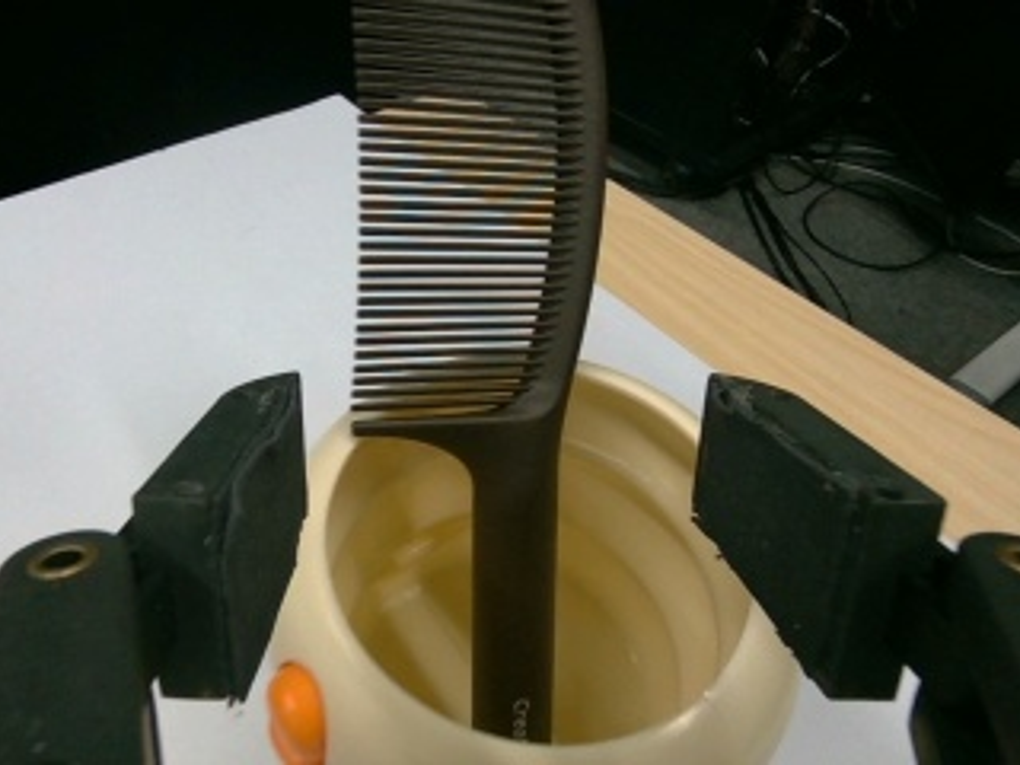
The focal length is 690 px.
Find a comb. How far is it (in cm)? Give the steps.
Position in the image: (495, 240)
Endpoints: (355, 371), (572, 371)
Size in pixels = 572 - 355 = 217 px
Real size ≈ 3.1 cm
Distance from the camera = focal length × real size / size in pixels = 690 × 3.1 / 217 = 9.9 cm
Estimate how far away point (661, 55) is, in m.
1.459
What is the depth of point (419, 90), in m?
0.095
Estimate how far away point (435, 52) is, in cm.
9.4
